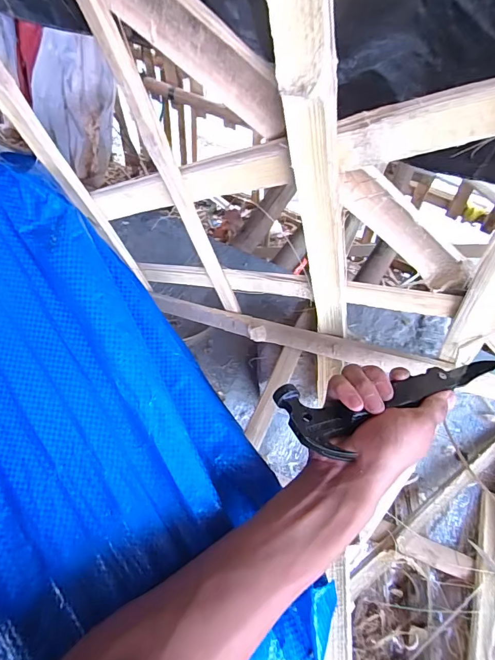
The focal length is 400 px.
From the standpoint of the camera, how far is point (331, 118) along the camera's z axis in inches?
9.30

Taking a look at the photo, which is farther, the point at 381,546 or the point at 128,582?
the point at 381,546

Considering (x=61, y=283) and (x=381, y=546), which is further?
(x=381, y=546)

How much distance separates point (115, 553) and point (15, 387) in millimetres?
154

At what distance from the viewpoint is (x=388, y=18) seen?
710 millimetres

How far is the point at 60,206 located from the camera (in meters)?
0.324

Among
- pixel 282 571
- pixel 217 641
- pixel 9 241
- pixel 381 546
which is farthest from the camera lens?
pixel 381 546

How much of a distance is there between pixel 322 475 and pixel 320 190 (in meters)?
0.201

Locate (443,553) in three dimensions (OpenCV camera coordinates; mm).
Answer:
(219, 252, 446)

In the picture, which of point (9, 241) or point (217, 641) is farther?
point (9, 241)

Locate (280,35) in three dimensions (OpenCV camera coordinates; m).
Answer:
(0.015, -0.142, 0.206)

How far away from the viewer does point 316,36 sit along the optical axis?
20.4 cm

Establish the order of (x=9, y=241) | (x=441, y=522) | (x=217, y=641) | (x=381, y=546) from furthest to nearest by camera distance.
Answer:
(x=441, y=522), (x=381, y=546), (x=9, y=241), (x=217, y=641)

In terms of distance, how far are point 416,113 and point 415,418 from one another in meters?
0.199

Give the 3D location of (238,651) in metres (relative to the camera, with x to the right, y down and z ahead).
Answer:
(-0.005, 0.197, 0.230)

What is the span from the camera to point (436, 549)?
0.448 metres

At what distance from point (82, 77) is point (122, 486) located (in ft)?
4.062

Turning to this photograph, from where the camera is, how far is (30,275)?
1.090 feet

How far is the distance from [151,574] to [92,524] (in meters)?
0.059

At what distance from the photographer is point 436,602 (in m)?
0.426

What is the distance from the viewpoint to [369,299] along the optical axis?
373 mm

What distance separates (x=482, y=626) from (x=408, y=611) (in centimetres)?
6.8

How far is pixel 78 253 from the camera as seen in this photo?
317mm
